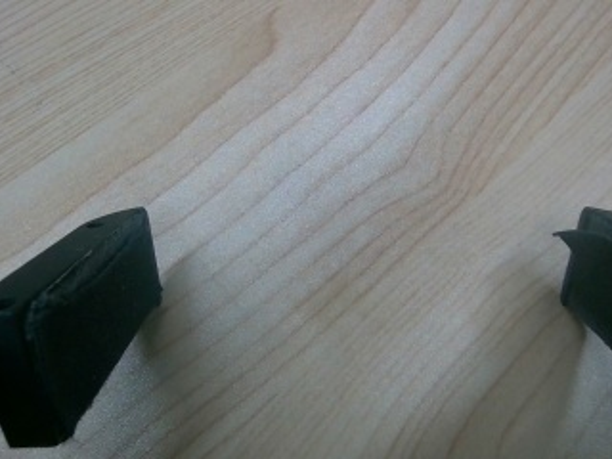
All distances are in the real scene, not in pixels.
Q1. Work out how far the point at (35,73) is from the point at (180,303).
A1. approximately 8.5 cm

Q2. In three-dimensional space, how far apart are the point at (561,320) and the point at (452,280)?
A2. approximately 2.7 cm

Q3. Let me check the distance from the point at (196,261) to the point at (561,58).
A3. approximately 12.1 cm

Q4. The point at (196,261) nearer to the lens than the point at (35,73)? Yes or no?
A4. yes

Q5. Order the point at (561,320) and the point at (73,96) by distance to the camera: which is closest?
A5. the point at (561,320)

Q6. ok so the point at (561,58) and the point at (452,280), which one is further away from the camera in this shot
A6. the point at (561,58)

Q7. What depth would a depth sensor at the camera report for the point at (180,303)?
A7. approximately 10.0 cm

